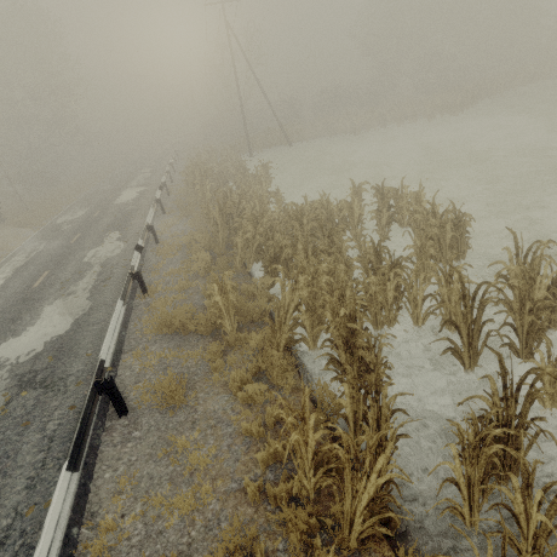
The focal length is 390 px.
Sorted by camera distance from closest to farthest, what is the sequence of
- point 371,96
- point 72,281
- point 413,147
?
point 72,281 < point 413,147 < point 371,96

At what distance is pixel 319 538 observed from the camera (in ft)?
15.1

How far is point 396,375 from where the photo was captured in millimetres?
7274

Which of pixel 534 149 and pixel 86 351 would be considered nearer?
pixel 86 351

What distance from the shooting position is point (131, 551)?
5.18m

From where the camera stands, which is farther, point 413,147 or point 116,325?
point 413,147

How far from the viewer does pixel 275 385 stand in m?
7.27

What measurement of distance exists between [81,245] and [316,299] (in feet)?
45.3

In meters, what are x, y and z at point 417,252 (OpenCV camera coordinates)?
(3.27, -0.64, 9.13)

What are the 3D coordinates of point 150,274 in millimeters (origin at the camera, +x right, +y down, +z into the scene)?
(-4403, -189, 13363)

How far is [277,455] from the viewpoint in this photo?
5.81 meters

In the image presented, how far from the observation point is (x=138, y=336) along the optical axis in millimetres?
9820

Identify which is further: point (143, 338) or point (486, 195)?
point (486, 195)

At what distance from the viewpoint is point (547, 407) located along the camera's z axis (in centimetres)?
585

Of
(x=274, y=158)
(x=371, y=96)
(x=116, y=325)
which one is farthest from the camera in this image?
(x=371, y=96)

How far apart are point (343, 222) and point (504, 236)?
491cm

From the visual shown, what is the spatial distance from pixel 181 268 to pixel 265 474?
8.59 meters

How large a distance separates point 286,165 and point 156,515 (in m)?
25.7
